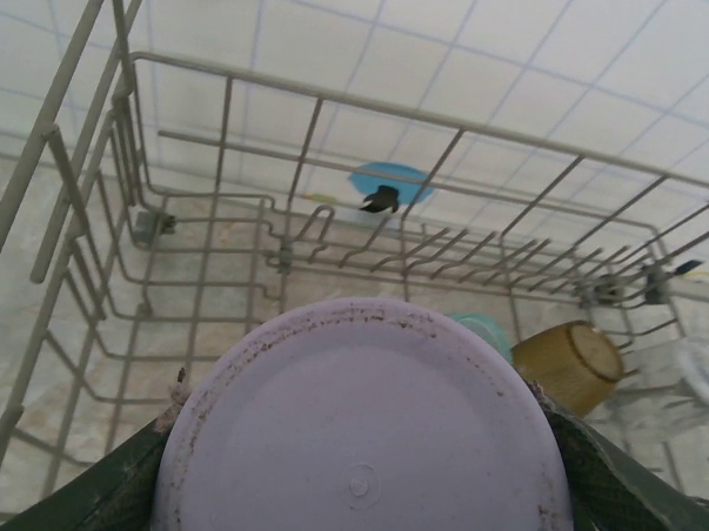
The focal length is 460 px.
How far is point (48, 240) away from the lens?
0.169m

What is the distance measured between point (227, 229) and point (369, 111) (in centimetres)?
16.2

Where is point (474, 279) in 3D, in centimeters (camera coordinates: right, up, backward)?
(12.2, -1.4, -46.7)

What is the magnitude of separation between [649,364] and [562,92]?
0.752 ft

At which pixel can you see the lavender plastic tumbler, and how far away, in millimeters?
(361, 430), 79 millimeters

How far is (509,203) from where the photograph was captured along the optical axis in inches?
19.59

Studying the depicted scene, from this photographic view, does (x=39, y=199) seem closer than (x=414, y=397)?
No

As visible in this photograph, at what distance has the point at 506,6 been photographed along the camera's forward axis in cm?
32.0

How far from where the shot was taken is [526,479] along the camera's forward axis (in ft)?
0.248

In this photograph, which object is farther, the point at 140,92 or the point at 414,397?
the point at 140,92

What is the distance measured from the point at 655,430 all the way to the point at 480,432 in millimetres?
371

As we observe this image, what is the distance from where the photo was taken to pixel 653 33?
1.094ft

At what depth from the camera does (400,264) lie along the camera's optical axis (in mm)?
453

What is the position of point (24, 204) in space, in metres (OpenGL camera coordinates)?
(-0.278, 0.051, -0.385)

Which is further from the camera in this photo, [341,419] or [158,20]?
[158,20]

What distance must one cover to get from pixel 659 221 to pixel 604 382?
12.10 inches

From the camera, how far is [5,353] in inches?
12.89

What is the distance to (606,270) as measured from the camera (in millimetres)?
508
